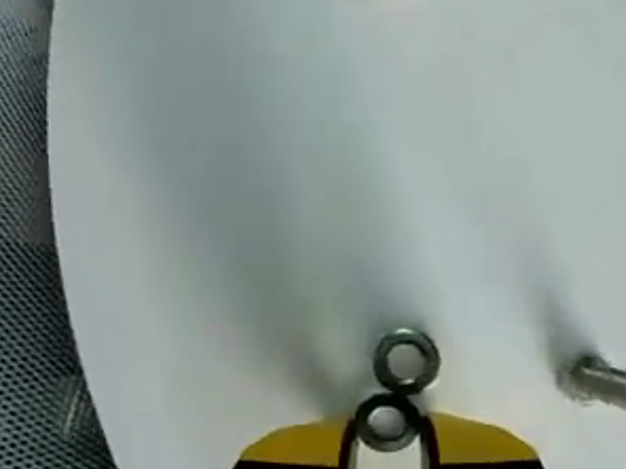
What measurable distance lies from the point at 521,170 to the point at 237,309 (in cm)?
9.7

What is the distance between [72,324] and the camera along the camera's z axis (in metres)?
0.14

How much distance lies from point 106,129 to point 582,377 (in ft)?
0.59

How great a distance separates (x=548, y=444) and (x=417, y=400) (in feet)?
0.14

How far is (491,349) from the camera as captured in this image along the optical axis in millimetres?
118

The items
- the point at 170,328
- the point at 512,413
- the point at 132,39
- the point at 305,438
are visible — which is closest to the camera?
the point at 305,438

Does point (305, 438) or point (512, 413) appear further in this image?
point (512, 413)

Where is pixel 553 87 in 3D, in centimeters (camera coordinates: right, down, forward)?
(7.9, -5.0, 12.9)

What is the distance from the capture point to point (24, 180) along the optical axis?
17.1cm

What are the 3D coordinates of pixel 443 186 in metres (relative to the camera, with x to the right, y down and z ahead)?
(0.039, -0.014, 0.129)

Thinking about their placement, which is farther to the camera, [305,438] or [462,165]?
[462,165]

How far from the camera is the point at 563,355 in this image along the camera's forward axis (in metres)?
0.11

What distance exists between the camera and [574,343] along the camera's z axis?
114 mm

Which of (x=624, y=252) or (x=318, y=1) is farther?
(x=318, y=1)

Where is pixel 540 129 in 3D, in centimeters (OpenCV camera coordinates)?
(7.2, -3.4, 12.7)

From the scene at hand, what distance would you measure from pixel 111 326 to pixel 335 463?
0.311ft

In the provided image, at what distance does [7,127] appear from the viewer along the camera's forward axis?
0.18m

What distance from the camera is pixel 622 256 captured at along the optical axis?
0.12 meters

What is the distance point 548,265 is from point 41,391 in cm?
19.1

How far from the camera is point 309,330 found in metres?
0.13

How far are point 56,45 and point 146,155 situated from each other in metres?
0.09

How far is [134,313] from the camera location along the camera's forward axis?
139mm

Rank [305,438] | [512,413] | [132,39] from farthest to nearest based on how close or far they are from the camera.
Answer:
[132,39], [512,413], [305,438]
